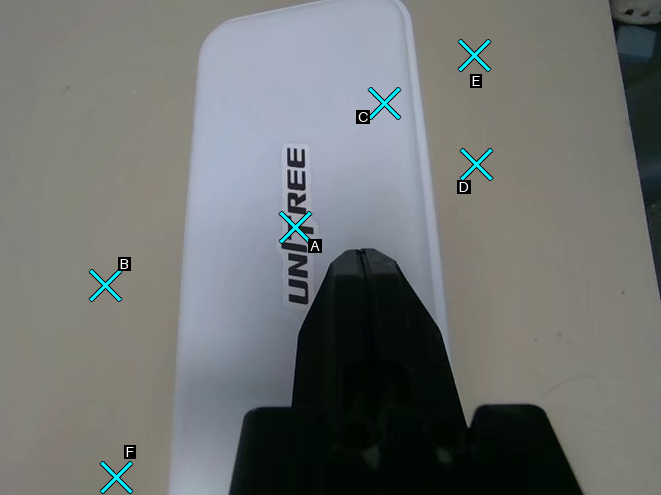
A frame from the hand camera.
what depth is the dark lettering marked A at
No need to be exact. 13 cm
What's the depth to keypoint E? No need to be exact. 16 cm
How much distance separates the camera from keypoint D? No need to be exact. 15 cm
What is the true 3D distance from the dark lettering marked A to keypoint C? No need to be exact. 5 cm
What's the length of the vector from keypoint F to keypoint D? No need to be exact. 18 cm
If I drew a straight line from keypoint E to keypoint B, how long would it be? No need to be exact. 18 cm
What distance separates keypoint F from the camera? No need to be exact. 15 cm
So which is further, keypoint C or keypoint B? keypoint B
